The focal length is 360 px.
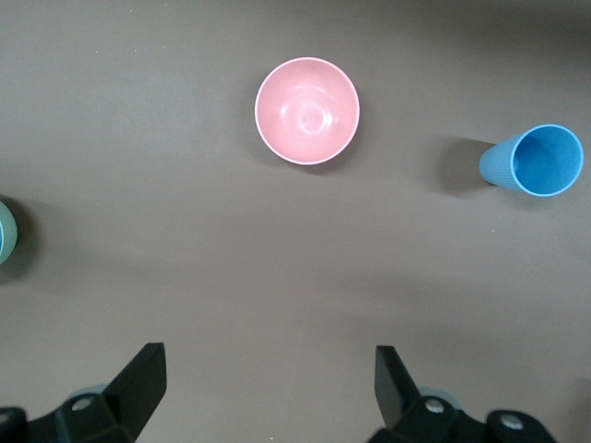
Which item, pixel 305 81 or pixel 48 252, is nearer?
pixel 305 81

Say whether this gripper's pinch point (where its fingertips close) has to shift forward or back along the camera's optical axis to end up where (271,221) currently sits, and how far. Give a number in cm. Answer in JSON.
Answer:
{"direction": "forward", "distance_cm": 37.0}

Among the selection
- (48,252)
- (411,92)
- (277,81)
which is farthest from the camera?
(48,252)

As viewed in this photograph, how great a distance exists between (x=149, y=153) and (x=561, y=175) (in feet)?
1.813

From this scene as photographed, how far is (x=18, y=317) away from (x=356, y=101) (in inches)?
24.09

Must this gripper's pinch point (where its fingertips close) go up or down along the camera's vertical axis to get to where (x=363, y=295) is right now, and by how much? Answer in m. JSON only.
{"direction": "down", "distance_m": 0.051}

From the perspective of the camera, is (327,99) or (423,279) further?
(423,279)

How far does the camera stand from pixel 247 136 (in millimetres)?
520

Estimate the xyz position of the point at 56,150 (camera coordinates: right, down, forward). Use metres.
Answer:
(-0.361, -0.108, 0.530)

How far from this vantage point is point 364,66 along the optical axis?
50.4 centimetres

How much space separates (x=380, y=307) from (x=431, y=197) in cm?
18.3

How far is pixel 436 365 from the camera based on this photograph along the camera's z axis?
55.3 cm

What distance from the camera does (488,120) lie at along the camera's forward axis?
508mm

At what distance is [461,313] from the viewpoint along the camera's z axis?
0.542m

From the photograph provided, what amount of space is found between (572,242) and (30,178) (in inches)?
32.25

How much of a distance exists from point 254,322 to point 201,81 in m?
0.367

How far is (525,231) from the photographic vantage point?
1.724 ft

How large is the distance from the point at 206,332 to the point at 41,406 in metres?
0.307

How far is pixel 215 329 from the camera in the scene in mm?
556

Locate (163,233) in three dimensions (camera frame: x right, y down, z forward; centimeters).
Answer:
(-20.3, 1.5, 54.0)

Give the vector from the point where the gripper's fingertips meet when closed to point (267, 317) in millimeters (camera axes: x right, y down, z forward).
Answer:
(-36, 85, 387)

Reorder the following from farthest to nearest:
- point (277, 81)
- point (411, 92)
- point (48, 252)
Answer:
1. point (48, 252)
2. point (411, 92)
3. point (277, 81)

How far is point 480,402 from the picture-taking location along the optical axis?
559 mm

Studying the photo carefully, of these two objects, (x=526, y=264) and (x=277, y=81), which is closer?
(x=277, y=81)

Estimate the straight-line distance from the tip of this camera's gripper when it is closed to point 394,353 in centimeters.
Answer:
5.6

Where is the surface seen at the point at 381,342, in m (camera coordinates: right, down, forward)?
(0.130, 0.186, 0.551)

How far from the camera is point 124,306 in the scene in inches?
21.90
